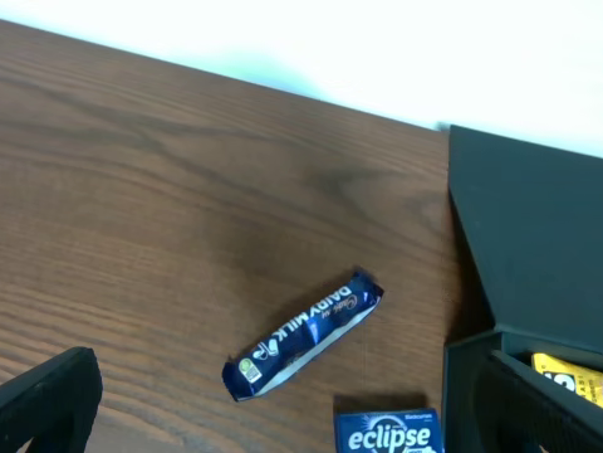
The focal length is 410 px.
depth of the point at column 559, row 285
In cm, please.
33.6 cm

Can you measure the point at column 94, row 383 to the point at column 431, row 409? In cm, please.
28.6 cm

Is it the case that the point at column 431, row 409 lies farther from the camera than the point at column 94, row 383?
Yep

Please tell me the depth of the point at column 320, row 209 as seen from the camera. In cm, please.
39.5 cm

